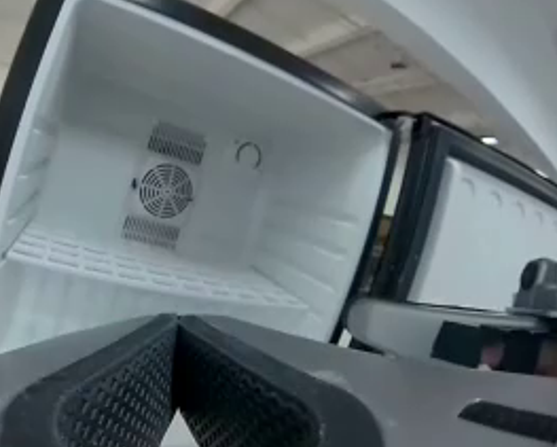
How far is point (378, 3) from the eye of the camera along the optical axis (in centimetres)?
140.9

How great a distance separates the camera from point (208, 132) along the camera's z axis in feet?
1.53

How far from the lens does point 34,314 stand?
1.225 ft

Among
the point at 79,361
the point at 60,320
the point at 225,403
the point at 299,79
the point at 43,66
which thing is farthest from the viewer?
the point at 60,320

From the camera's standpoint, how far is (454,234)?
38.9 centimetres

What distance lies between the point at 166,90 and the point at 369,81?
174.35 inches

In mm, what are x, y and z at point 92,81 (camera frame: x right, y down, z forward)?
(-241, -188, 347)

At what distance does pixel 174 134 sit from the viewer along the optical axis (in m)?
0.44

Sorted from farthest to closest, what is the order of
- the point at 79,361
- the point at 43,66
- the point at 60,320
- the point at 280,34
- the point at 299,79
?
1. the point at 280,34
2. the point at 60,320
3. the point at 299,79
4. the point at 43,66
5. the point at 79,361

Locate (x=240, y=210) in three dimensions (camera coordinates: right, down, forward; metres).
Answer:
(-0.061, -0.020, 0.528)

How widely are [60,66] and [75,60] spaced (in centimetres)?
12.8

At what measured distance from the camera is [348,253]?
1.324ft

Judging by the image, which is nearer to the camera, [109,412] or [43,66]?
[109,412]

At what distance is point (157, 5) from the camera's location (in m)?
0.21

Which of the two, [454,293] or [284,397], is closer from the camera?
[284,397]

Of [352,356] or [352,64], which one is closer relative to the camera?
[352,356]

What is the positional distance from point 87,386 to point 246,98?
342 millimetres

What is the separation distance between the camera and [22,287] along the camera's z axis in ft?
1.16

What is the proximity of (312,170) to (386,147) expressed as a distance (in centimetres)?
11.4

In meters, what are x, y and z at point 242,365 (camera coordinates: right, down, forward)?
(-0.008, 0.038, 0.086)

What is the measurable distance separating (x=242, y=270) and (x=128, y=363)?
1.471 ft

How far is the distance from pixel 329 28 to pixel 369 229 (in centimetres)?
394.7

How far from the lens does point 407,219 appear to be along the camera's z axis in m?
0.37
